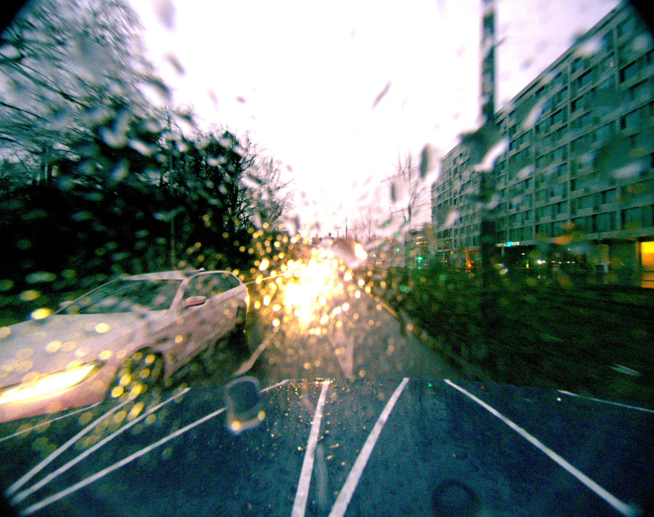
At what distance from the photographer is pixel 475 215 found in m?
56.8

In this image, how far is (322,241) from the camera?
2150 inches

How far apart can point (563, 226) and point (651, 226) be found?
9558 millimetres

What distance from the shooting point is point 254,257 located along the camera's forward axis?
28.3m

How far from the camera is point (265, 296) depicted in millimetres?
8247

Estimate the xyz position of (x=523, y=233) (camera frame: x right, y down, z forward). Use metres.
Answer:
(35.95, -4.66, 42.80)

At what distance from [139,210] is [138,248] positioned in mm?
1840

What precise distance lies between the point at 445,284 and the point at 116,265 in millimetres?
16302

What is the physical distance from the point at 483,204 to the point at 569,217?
67.0ft

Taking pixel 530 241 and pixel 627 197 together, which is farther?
pixel 530 241

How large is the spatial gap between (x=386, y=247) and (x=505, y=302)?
5223 cm

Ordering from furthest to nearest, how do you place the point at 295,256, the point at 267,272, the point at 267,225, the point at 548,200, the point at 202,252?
1. the point at 295,256
2. the point at 548,200
3. the point at 267,225
4. the point at 267,272
5. the point at 202,252

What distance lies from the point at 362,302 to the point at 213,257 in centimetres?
1184

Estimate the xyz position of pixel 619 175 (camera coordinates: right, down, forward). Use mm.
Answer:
(35450, -10012, 28308)

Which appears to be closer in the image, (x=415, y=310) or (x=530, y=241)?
(x=415, y=310)

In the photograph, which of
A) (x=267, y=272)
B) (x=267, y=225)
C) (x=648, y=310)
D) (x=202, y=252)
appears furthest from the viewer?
(x=267, y=225)

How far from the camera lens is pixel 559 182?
1403 inches

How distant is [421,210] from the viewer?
10.1 metres

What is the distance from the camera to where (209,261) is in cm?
1587

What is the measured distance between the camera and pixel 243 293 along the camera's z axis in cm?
590

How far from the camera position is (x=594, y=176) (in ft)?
102

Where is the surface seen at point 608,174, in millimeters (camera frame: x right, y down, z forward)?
(35270, -10548, 29333)
